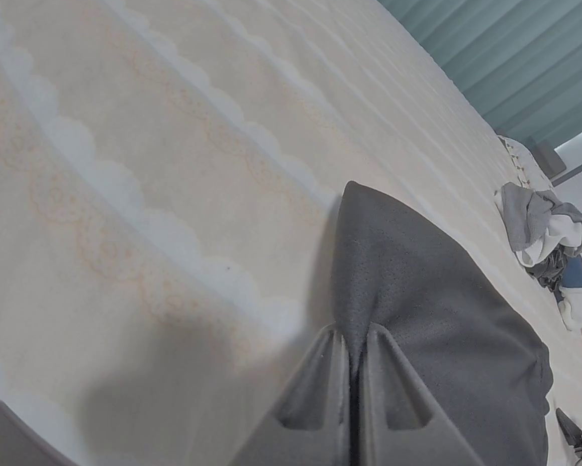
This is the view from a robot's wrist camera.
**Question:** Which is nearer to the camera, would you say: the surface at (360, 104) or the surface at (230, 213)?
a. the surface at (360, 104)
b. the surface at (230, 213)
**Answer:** b

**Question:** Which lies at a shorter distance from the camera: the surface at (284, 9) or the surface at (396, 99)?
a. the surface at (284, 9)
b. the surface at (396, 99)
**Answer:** a

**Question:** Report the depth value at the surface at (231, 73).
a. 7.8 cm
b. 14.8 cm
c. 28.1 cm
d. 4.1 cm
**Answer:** b

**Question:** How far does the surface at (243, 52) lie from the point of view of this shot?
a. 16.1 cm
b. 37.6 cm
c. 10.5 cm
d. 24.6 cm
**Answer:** a

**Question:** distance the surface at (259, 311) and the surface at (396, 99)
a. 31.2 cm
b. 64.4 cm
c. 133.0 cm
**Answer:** a

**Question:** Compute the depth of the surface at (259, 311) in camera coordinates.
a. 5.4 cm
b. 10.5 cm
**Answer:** b

